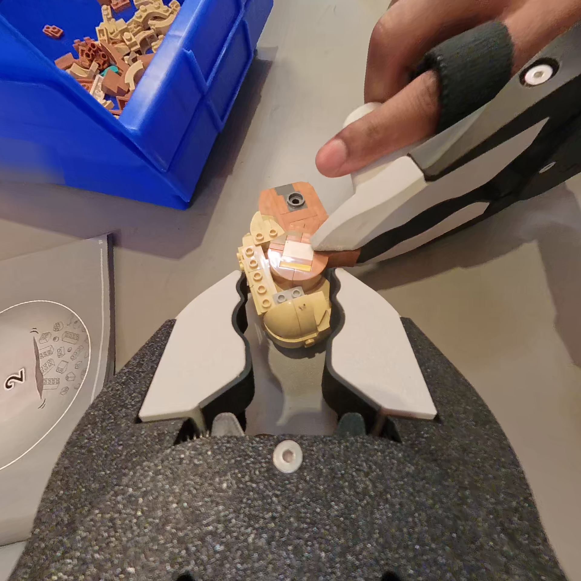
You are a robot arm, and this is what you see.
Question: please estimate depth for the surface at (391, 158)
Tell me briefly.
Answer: Close to 10.5 centimeters.

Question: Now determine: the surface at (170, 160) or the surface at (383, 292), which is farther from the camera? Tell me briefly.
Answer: The surface at (383, 292), by depth.

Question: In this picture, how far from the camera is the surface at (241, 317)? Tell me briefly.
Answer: Looks like 10.3 centimeters.

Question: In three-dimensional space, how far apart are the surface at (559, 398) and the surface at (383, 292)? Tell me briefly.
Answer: It comes to 11.0 centimeters.

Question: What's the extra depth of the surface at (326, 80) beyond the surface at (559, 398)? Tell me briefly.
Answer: Approximately 8.0 centimeters.

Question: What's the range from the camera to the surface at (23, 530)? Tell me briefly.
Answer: 13.5 centimeters from the camera.

